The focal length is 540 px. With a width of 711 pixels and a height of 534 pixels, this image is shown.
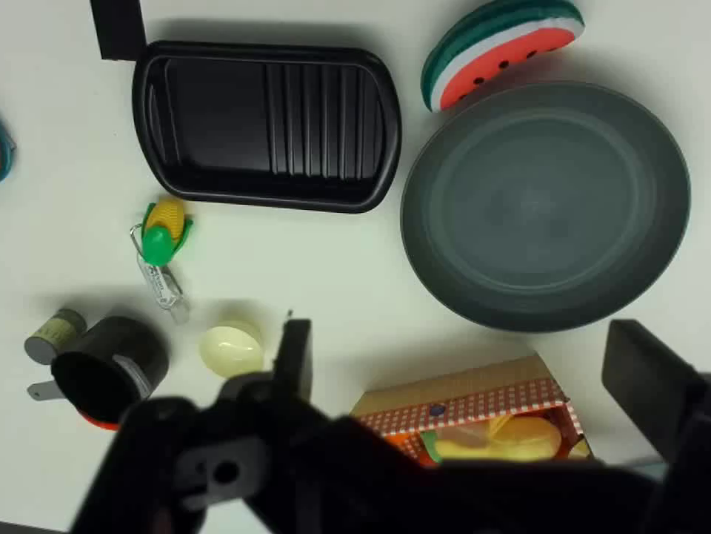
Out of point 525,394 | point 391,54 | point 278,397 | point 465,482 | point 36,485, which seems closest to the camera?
point 465,482

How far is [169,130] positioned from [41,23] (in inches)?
5.88

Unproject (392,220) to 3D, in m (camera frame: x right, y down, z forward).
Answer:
(0.038, -0.048, 0.563)

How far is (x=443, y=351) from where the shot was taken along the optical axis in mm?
639

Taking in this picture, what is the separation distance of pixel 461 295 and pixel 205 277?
0.30 meters

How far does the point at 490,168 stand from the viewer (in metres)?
0.51

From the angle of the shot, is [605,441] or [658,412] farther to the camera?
[605,441]

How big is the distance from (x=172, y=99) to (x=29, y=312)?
1.256 ft

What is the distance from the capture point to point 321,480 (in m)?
0.09

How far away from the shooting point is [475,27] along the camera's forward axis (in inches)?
16.47

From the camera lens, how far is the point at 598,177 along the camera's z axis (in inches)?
19.71

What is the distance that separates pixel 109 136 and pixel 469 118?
367 mm

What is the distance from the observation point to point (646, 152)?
47.0cm

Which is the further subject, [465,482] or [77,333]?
[77,333]

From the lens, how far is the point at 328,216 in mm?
572

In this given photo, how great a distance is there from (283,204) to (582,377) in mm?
393

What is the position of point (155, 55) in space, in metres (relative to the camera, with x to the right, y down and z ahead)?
(-0.179, -0.189, 0.487)

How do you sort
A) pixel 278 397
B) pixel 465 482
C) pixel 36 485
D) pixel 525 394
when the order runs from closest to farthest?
pixel 465 482 < pixel 278 397 < pixel 525 394 < pixel 36 485

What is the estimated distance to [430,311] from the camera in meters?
0.61

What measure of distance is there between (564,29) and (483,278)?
0.25 meters

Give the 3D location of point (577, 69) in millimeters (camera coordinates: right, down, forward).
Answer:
(188, -167, 463)

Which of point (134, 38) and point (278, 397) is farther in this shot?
point (134, 38)

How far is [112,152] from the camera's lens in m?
0.57
